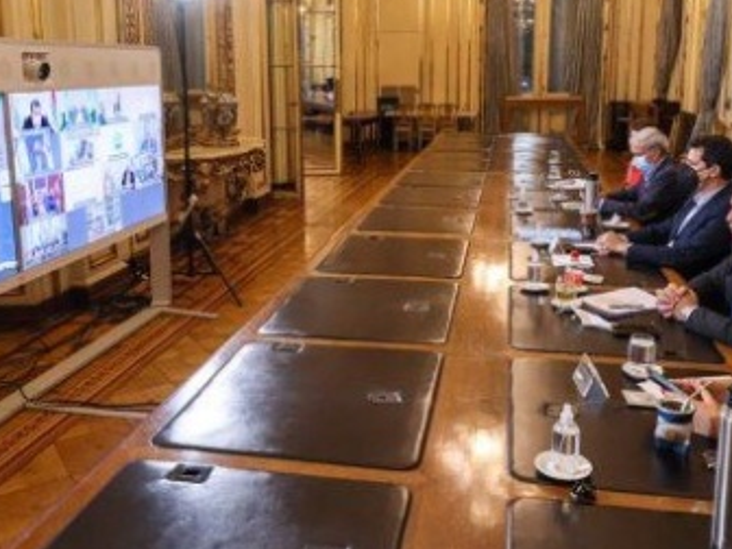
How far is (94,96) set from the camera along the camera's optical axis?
3.39 meters

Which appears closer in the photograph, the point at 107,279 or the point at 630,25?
the point at 107,279

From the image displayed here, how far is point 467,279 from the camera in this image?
2635 mm

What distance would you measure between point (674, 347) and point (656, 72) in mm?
9711

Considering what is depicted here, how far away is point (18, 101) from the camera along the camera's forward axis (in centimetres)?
290

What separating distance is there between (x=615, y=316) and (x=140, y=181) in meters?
2.42

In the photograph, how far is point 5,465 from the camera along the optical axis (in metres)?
2.76

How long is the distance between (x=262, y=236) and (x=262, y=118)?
5.31 ft

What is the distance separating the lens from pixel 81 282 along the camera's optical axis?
4417mm

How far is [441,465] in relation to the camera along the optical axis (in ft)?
4.69

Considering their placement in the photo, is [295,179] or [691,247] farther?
[295,179]

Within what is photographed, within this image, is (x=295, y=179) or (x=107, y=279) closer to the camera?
(x=107, y=279)

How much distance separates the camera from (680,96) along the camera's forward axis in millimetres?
9986

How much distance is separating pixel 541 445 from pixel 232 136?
5061 millimetres

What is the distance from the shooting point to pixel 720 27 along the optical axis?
25.0 feet

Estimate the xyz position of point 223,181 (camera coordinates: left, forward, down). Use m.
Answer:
(1.03, 5.81, -0.67)

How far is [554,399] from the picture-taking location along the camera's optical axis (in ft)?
5.56

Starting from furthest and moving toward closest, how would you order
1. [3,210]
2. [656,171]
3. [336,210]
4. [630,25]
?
1. [630,25]
2. [336,210]
3. [656,171]
4. [3,210]

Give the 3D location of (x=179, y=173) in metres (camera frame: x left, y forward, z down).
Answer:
(1.23, 5.31, -0.68)

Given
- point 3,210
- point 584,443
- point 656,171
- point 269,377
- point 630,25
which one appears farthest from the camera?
point 630,25

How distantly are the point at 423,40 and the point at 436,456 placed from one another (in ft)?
37.0

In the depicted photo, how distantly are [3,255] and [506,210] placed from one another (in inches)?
86.8

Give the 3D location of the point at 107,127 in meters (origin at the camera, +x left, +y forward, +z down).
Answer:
(1.13, 3.51, -0.65)
